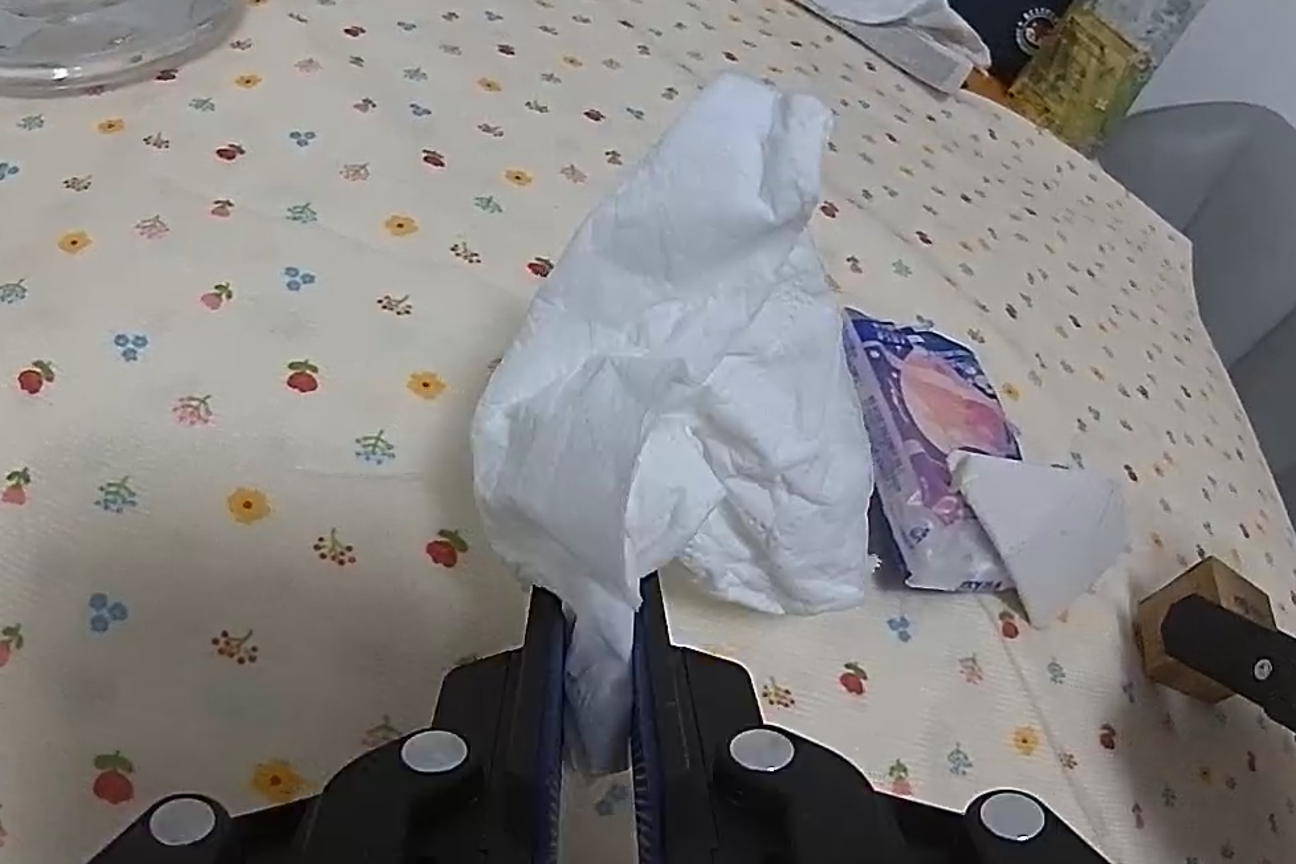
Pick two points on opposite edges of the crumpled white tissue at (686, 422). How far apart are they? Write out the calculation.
Physical span ≈ 6.1 cm
Edge pixels: (470, 449), (858, 401)
Span in the image = sqrt((858 - 470)^2 + (449 - 401)^2) = 391 px
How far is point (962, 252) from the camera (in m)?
0.31
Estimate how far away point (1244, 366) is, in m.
0.57
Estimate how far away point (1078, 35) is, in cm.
48.1
